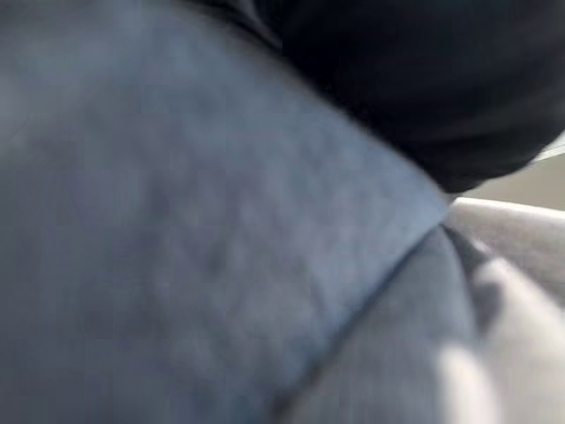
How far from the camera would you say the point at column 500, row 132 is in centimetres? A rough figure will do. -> 6
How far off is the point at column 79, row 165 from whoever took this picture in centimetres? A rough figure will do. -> 5
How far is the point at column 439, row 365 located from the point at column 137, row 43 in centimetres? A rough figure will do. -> 8
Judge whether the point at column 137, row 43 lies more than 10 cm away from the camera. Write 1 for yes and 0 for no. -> 0
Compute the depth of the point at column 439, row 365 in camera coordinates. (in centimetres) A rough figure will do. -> 5
